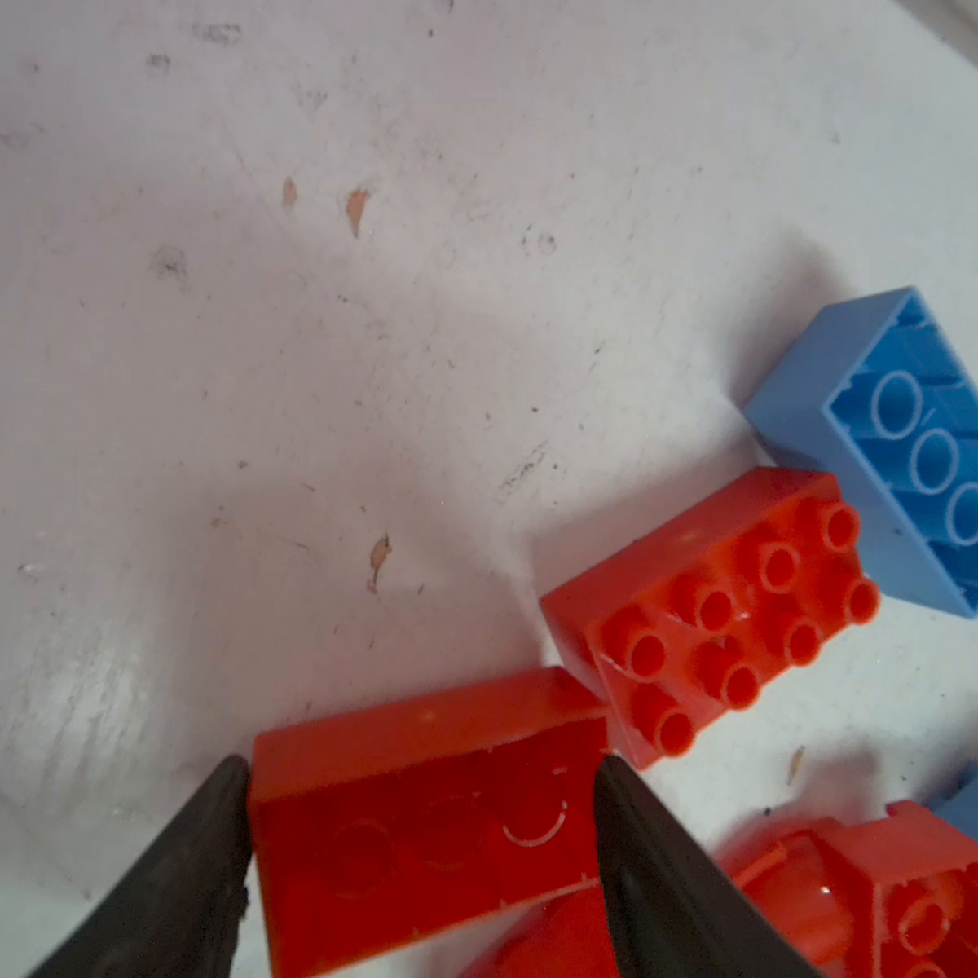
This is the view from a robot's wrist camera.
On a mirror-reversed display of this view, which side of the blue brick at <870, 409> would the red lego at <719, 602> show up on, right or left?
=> right
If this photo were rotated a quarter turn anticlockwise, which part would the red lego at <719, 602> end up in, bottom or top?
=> top
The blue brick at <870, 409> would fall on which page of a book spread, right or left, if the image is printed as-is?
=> right
